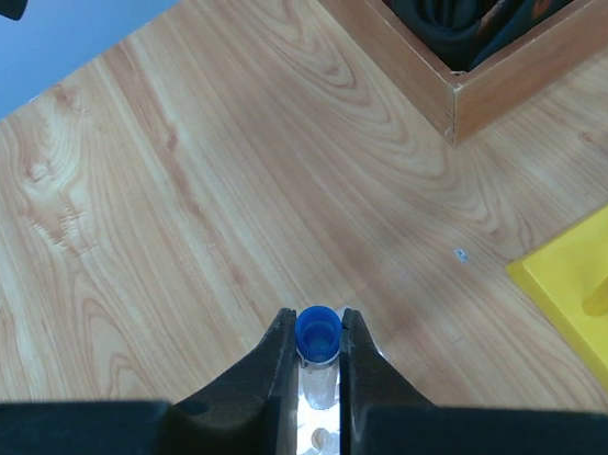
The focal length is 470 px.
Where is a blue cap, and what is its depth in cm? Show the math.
Position in the image: (318, 320)
Edge pixels: (318, 306), (318, 363)
Apparent size = 363 - 306 = 57 px
True size: about 1.4 cm
Depth = focal length * true size / apparent size = 470 * 1.4 / 57 = 11.5 cm
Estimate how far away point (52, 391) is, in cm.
26.5
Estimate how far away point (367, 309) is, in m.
0.244
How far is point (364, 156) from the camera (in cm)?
27.6
